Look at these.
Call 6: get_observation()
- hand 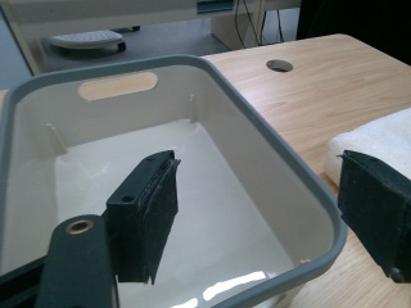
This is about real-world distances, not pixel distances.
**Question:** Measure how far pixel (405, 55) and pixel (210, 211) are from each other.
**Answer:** 112.5 cm

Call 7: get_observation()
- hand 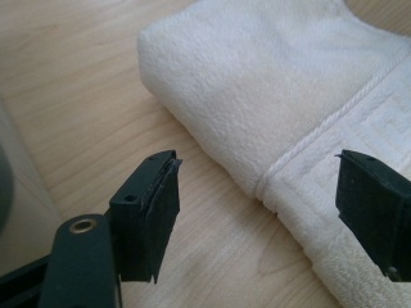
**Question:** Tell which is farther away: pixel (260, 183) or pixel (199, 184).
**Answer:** Pixel (199, 184)

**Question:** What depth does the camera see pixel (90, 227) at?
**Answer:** 6.7 cm

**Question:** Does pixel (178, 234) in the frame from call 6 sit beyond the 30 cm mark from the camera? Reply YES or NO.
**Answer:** NO

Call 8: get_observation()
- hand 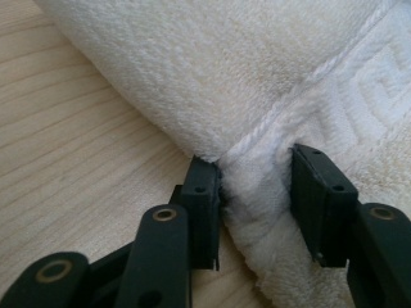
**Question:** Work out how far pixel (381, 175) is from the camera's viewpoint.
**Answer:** 8.9 cm

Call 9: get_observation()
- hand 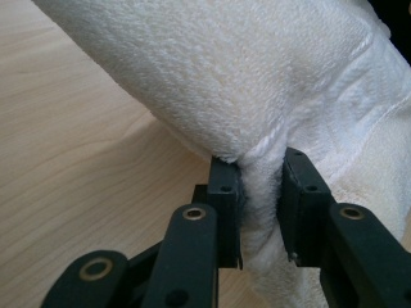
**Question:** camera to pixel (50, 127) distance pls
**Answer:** 21.8 cm

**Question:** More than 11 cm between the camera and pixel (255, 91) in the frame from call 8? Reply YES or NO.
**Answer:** NO

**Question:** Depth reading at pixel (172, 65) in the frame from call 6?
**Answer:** 31.8 cm

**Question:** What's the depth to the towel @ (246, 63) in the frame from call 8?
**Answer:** 9.1 cm

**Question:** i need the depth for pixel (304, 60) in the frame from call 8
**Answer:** 9.4 cm

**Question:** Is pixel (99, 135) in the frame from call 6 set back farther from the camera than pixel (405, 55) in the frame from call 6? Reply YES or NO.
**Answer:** NO

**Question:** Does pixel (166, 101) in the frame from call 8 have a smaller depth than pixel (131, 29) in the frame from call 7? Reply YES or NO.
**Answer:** YES

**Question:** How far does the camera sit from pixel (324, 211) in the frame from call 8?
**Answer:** 7.0 cm

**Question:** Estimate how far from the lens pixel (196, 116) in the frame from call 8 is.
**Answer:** 8.6 cm

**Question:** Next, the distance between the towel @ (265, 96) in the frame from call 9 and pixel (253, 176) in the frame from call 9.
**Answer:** 2.6 cm

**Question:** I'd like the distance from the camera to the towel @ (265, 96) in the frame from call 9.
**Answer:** 8.5 cm

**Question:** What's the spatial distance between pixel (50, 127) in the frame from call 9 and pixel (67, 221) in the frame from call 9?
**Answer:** 8.0 cm

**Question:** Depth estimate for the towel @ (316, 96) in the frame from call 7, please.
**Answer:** 14.0 cm

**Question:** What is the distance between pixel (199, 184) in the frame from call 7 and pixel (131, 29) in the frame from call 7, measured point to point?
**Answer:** 17.5 cm

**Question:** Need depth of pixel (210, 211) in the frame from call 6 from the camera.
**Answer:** 26.9 cm

